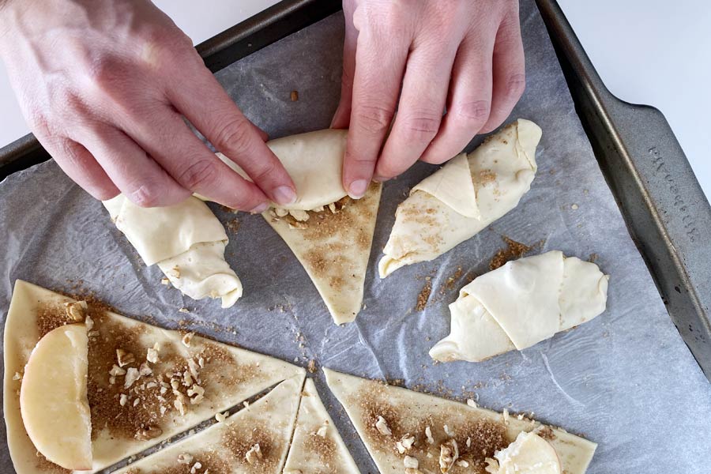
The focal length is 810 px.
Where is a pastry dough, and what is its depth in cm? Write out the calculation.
Location: (521, 306)
Edge pixels: (430, 350), (607, 276)
Size in pixels = √((607 - 430)² + (350 - 276)²) = 192 px
True size ≈ 9.5 cm
Depth = focal length × true size / size in pixels = 810 × 9.5 / 192 = 40.1 cm
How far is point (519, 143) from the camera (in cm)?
39.4
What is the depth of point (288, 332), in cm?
41.3
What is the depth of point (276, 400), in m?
0.413
